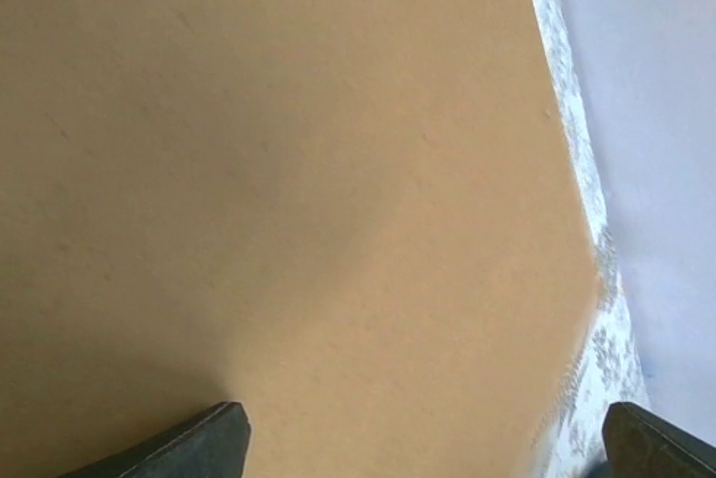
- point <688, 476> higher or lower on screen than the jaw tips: lower
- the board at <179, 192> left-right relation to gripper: left
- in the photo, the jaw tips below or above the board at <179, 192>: below
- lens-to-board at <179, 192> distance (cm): 13.1
